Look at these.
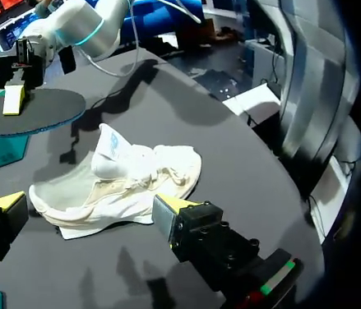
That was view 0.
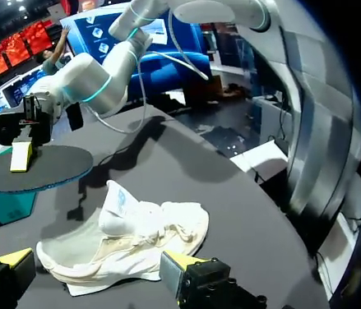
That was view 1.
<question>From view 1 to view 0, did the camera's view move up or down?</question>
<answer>down</answer>
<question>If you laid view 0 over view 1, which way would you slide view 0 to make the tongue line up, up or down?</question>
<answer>down</answer>
